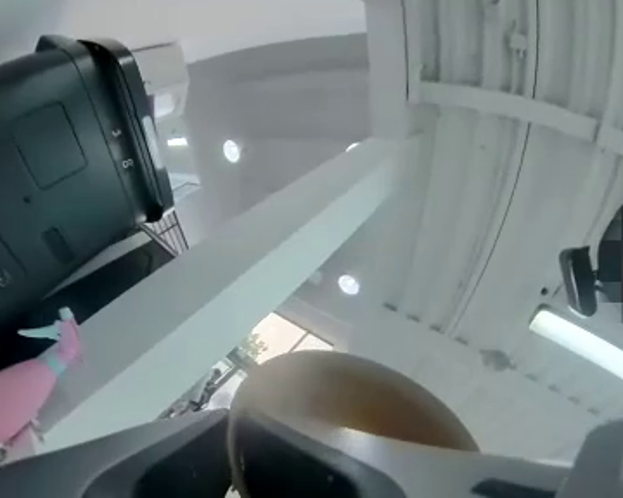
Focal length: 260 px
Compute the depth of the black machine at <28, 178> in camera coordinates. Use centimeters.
The black machine at <28, 178> sits about 33 cm away.

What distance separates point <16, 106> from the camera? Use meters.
Around 0.27 m.

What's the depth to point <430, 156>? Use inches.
68 in or so.

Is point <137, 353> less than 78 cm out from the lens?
Yes

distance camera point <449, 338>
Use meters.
Estimated at 2.33 m.

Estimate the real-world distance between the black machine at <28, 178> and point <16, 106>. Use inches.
roughly 6 in

